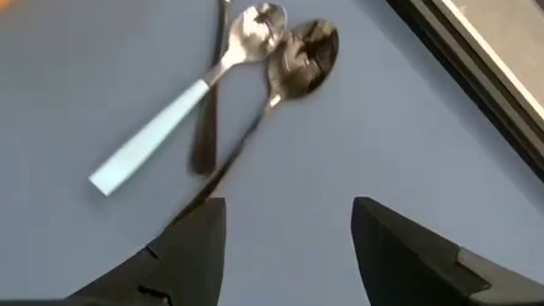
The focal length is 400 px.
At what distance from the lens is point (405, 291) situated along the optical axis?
0.261 feet

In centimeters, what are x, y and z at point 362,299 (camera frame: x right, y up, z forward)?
(5.9, -9.5, 26.0)

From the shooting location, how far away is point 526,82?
4.306 feet

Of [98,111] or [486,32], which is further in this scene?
[486,32]

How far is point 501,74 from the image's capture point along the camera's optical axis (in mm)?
285

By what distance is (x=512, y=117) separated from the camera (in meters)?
0.28

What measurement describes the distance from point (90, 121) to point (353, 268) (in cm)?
18.9

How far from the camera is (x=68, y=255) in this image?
0.746 feet

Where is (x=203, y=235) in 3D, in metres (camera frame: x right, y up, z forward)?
(-0.014, -0.017, 0.079)

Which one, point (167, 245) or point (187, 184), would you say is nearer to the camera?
point (167, 245)

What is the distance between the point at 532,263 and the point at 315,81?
0.669 ft

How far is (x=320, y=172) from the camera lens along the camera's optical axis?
0.26 metres

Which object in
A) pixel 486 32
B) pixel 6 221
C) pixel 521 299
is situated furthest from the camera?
pixel 486 32

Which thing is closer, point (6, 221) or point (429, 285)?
point (429, 285)

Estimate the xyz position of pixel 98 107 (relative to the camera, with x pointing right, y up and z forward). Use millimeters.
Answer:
(-106, 27, 239)

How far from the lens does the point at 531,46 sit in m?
1.34

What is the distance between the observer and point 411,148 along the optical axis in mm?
278

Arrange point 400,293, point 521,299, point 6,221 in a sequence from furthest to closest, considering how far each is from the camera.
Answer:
1. point 6,221
2. point 400,293
3. point 521,299

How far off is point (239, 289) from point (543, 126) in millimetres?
241

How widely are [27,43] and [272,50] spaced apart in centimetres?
15.0

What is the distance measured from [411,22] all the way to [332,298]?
197 mm

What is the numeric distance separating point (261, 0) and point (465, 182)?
0.19 metres

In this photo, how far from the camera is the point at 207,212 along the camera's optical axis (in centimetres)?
9.3
